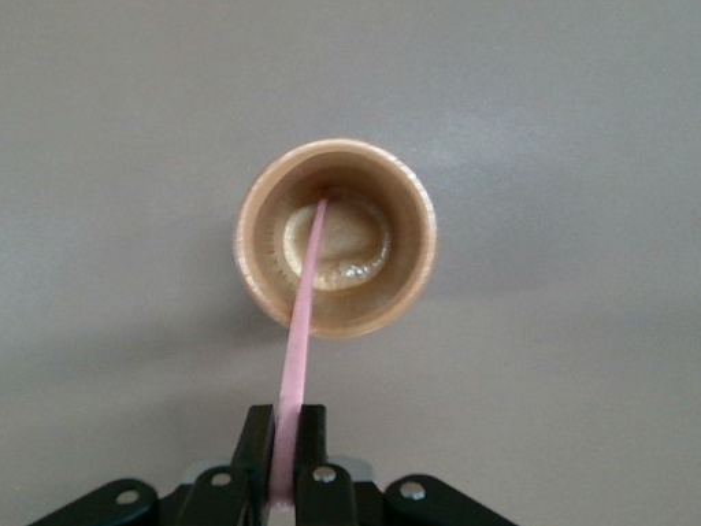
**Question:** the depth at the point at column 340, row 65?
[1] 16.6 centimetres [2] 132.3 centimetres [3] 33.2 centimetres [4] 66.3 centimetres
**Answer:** [3]

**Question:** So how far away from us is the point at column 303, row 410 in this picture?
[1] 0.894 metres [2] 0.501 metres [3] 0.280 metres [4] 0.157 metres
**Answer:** [4]

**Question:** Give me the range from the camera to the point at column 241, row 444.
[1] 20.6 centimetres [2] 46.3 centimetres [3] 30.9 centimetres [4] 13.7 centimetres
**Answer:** [4]

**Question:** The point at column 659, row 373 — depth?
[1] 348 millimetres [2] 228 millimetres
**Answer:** [1]

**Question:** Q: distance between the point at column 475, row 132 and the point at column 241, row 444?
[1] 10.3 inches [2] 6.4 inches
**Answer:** [1]

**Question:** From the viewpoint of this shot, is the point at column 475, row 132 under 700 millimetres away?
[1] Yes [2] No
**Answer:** [1]

